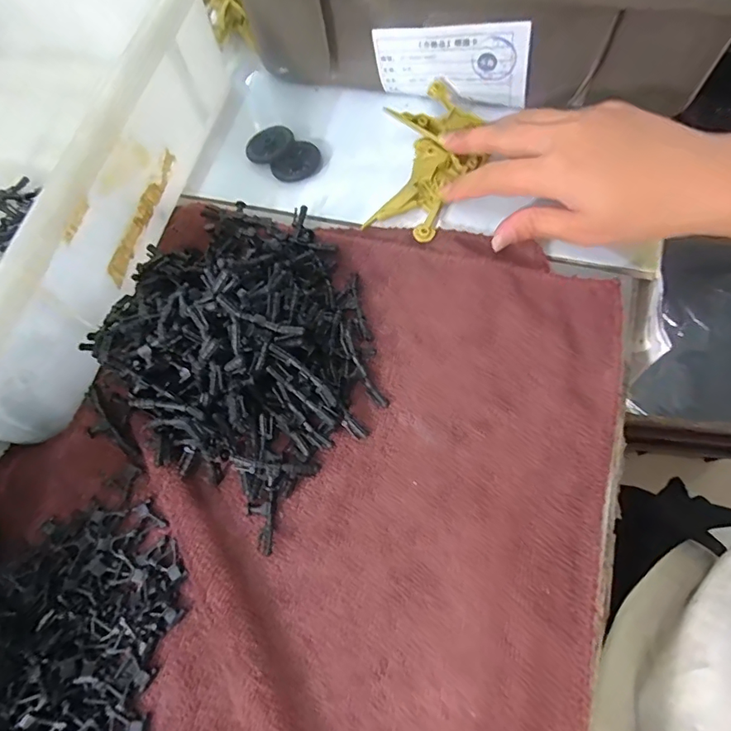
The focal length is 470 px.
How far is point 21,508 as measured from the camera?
27.2 centimetres

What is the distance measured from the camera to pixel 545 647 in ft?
0.725

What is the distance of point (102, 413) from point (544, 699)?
10.80 inches

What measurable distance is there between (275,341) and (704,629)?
306 mm

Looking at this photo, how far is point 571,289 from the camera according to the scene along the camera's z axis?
289mm

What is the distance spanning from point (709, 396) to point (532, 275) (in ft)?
2.539

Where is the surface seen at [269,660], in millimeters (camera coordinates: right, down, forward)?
(-47, 144, 228)

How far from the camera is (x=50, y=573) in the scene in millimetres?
251

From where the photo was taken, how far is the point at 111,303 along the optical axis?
0.299 m

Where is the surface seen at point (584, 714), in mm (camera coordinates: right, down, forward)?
(100, 159, 213)

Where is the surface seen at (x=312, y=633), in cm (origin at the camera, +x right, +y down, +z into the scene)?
(-2.7, 13.7, 23.8)

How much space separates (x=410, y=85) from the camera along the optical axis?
355mm

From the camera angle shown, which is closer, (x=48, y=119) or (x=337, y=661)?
(x=337, y=661)

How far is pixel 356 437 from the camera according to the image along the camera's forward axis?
27.2 centimetres

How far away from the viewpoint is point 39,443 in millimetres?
285

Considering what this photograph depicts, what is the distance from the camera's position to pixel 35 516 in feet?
0.890

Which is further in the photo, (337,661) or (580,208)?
(580,208)

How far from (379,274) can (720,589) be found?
0.941 ft

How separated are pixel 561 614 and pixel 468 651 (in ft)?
0.160

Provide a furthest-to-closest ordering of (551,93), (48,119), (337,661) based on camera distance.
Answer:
(48,119), (551,93), (337,661)

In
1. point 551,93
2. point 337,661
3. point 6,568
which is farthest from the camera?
point 551,93

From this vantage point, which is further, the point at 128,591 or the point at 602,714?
the point at 602,714

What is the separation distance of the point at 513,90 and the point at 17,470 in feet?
1.351
